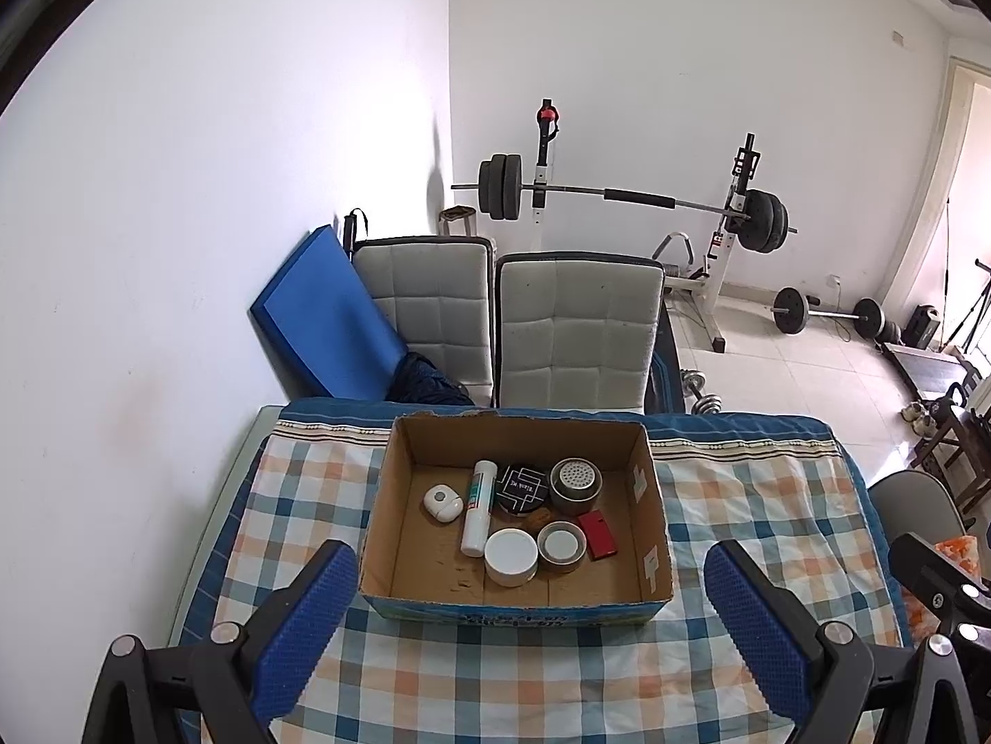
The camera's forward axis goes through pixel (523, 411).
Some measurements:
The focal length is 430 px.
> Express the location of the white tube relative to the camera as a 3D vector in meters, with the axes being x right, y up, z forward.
[-0.068, -0.118, 0.554]
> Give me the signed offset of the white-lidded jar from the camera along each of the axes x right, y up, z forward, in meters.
[-0.023, -0.169, 0.507]
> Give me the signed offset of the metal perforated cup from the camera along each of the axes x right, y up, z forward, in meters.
[0.062, -0.087, 0.552]
